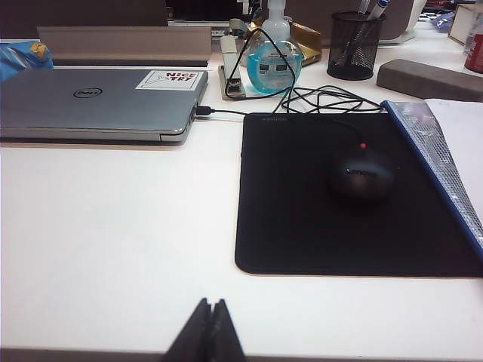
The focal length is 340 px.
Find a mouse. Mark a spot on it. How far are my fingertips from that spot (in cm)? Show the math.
Where the fingertips would meet: pixel (213, 313), depth ≈ 9.6 cm
Mouse: pixel (361, 175), depth ≈ 32.0 cm
Forward = object depth - fingertip depth = 32.0 - 9.6 = 22.4 cm
Right of the fingertips ≈ 11.6 cm
Down from the fingertips ≈ -4.1 cm
Straight-line distance = sqrt(forward^2 + right^2 + down^2) = sqrt(22.4^2 + 11.6^2 + (-4.1)^2) = 25.6 cm
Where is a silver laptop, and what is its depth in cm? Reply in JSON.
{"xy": [111, 105], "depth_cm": 47.2}
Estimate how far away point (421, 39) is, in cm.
85.5
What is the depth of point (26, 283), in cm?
25.7
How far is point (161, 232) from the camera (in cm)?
30.1
